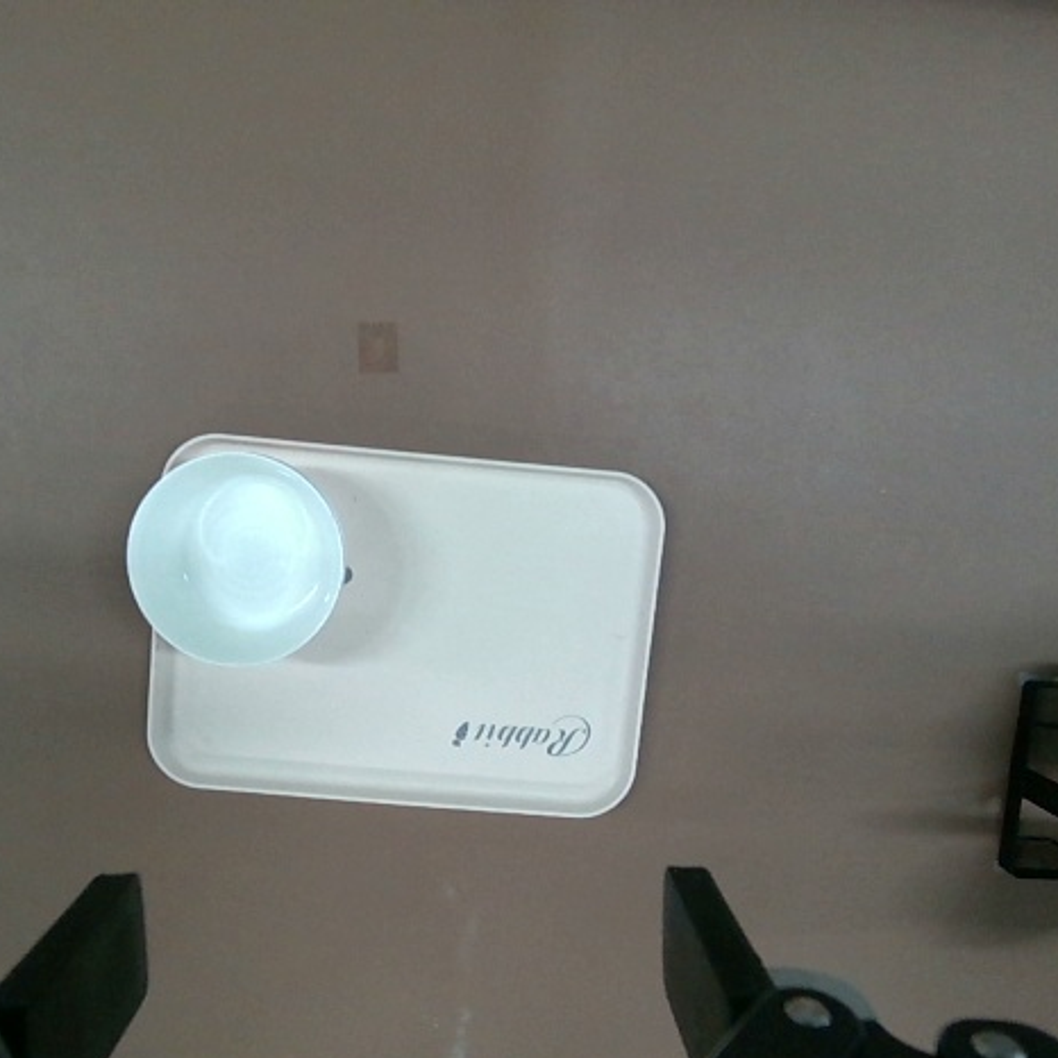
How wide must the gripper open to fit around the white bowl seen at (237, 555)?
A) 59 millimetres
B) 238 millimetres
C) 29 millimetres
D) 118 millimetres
D
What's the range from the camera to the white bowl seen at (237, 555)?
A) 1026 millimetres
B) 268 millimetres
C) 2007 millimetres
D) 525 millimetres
D
